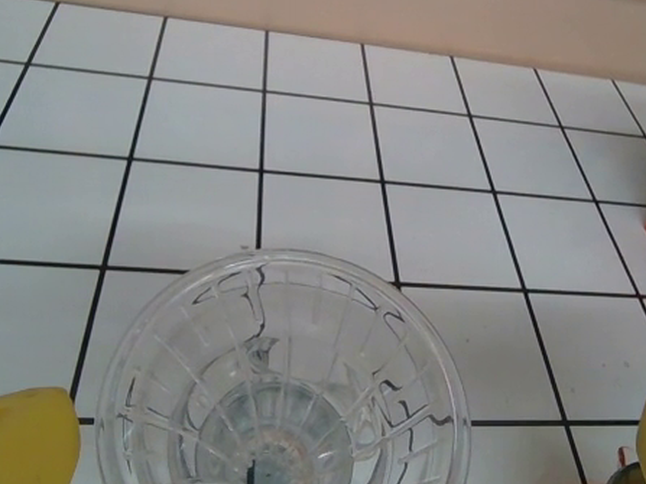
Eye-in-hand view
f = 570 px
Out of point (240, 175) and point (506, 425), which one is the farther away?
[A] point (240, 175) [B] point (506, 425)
A
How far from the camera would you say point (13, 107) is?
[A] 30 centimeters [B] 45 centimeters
B
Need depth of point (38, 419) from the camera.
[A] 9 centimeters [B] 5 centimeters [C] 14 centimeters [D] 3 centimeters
A
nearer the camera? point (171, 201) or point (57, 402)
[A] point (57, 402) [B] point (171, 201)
A
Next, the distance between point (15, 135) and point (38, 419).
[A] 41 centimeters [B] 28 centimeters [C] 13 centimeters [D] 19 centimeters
A
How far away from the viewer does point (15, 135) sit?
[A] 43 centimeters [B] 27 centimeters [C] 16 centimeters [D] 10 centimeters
A
